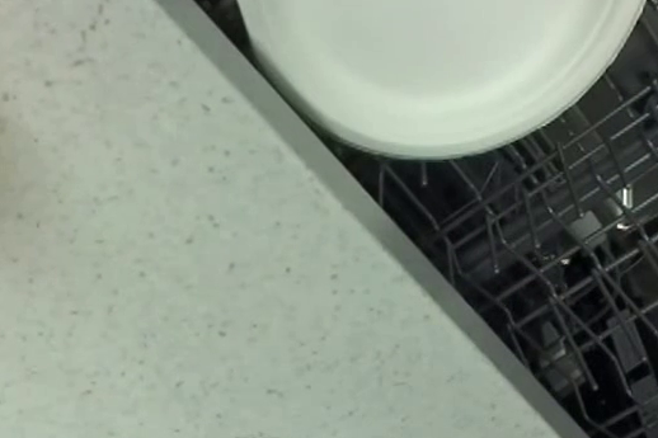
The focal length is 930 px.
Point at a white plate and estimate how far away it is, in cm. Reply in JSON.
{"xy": [440, 10], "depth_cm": 30.6}
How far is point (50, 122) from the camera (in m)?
0.307
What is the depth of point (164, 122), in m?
0.306
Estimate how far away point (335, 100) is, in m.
0.319
